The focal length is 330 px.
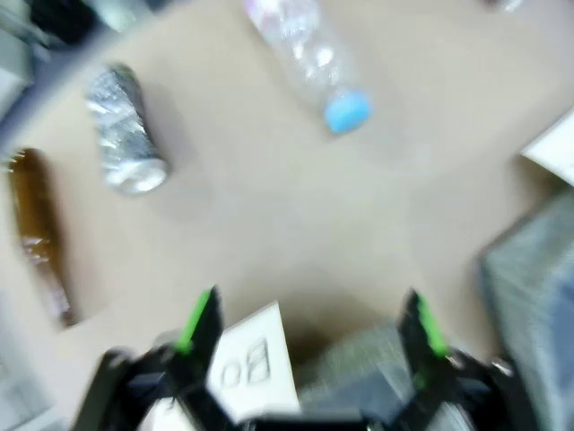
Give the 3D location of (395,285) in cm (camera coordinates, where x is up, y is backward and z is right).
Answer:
(-5.3, -24.9, 8.7)

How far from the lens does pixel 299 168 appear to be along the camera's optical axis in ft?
0.86

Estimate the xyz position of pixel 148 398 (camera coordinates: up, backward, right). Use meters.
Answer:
(-0.058, -0.088, -0.045)

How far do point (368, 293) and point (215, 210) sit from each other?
0.472 feet

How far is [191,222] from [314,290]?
0.393ft

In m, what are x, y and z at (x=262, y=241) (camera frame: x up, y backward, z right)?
(-0.018, -0.265, -0.020)

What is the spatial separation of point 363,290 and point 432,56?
216mm

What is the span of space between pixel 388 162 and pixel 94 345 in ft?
1.13

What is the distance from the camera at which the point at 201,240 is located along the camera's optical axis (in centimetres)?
27.3

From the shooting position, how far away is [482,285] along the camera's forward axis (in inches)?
9.27

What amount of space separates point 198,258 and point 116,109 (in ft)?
0.49

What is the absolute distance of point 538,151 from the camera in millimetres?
197

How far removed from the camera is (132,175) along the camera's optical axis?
0.808 feet

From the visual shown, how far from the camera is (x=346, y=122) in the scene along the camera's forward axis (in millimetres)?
229

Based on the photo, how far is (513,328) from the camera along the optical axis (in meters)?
0.17

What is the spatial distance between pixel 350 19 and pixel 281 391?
1.011ft

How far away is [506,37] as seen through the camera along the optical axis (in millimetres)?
235

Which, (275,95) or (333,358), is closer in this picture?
(333,358)

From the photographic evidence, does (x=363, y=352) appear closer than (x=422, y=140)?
Yes

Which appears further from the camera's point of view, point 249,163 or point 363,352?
point 249,163

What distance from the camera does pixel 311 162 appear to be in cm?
26.0
